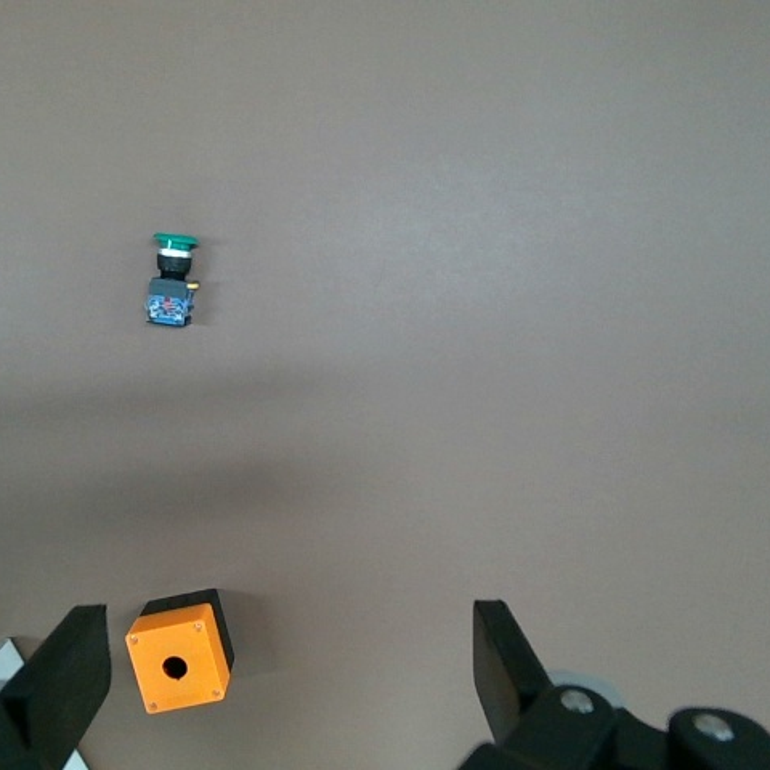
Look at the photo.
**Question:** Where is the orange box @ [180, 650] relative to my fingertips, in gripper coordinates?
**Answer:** Left: 12.0 centimetres; down: 21.6 centimetres; forward: 36.1 centimetres.

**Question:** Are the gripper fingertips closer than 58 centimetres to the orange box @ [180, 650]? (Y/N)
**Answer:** Y.

